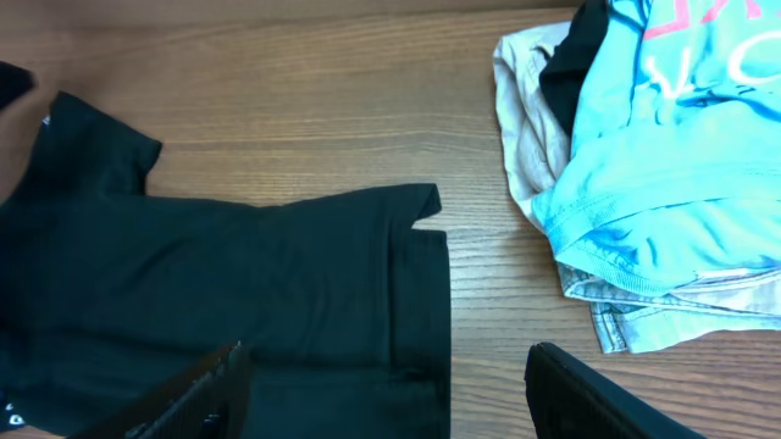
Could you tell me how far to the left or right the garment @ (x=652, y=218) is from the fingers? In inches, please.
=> right by 6.4in
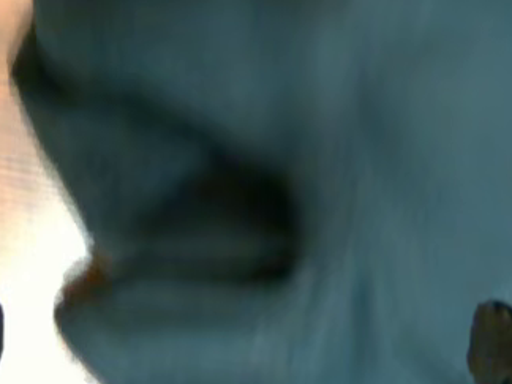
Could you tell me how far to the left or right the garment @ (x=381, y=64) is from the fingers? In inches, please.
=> right by 1.9in
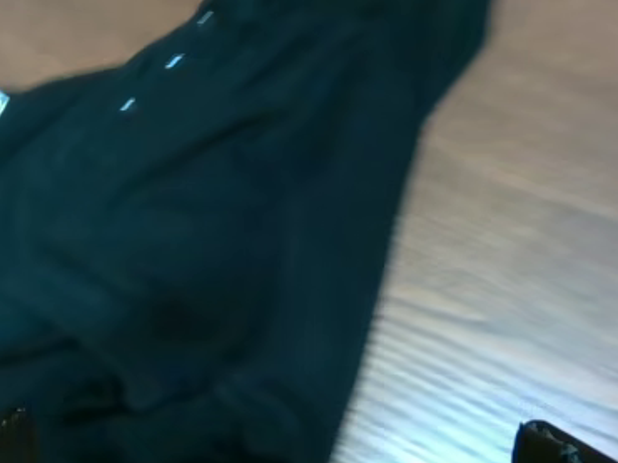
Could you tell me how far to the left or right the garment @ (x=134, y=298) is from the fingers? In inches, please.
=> left by 2.7in
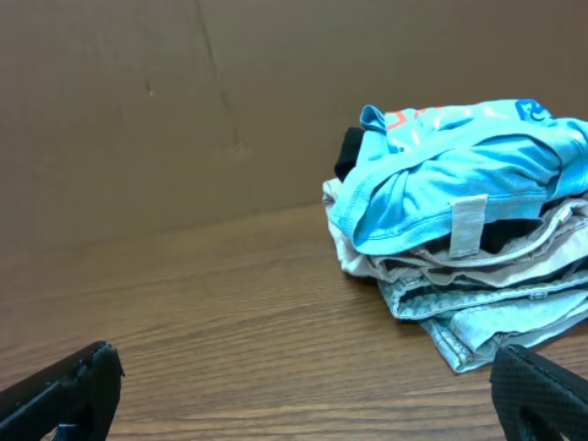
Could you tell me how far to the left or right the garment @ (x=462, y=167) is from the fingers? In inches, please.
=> right by 4.7in
